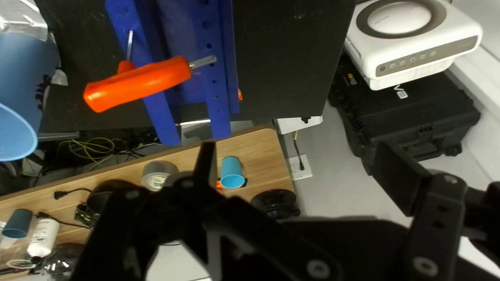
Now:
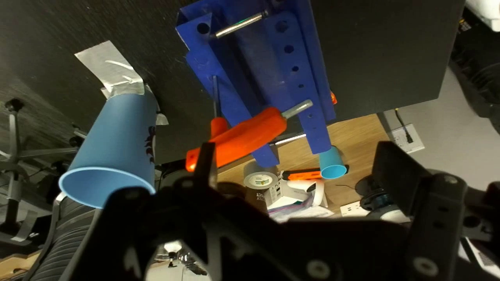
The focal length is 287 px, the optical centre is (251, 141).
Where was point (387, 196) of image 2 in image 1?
[277, 212]
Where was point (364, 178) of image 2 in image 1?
[261, 193]
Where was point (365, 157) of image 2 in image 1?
[262, 173]
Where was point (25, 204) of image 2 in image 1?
out of view
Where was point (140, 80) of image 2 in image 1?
[44, 26]
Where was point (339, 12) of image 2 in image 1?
[255, 16]
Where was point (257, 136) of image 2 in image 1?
[162, 76]
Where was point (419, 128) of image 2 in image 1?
[310, 159]
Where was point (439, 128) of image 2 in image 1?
[325, 161]
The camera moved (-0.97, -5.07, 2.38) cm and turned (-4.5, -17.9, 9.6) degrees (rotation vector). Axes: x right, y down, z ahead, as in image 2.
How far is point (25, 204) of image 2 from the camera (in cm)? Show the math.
Match in image 1: out of view, so can't triangulate
Depth by eye ≈ 149.8 cm
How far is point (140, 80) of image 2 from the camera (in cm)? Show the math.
Match in image 1: (44, 26)
Lens distortion: small
Corrected for the turn = (44, 26) rotated by (4.5, 17.9, -9.6) degrees = (140, 45)
Disparity in y = 45 - 80 = -35 px
Pixels from centre = 45 - 141 = -96 px
Depth = (focal length · move down - pixels from centre · move ahead) / disparity = (287 · (-5.07) - (-96) · 2.38) / (-35) = (-1455.09 - (-228.48)) / (-35) = -1226.61 / (-35) = 35.0 cm
